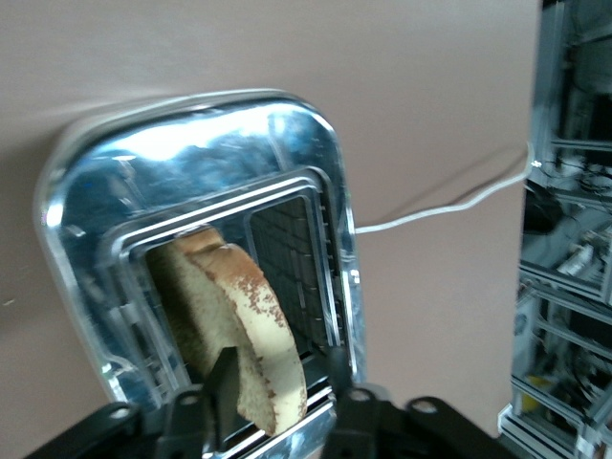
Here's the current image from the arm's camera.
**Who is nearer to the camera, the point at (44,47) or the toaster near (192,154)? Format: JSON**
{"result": "toaster near (192,154)"}

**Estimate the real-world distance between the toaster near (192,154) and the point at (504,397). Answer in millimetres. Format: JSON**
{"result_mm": 990}

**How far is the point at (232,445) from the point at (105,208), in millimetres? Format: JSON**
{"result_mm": 159}

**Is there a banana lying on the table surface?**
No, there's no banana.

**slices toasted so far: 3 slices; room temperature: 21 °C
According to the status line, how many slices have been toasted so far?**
3 slices

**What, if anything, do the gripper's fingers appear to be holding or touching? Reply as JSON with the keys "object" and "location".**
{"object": "slice of bread", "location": "toaster slot"}

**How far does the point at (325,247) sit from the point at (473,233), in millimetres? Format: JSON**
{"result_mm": 479}

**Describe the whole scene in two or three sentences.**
A shiny metal toaster sits on a plain, light-coloured surface, with a slice of bread sticking out of its slot and black gripper fingers close to it. A white cord runs across the surface towards the right. Beyond the surface's edge, there are metal frames and a clutter of cables.

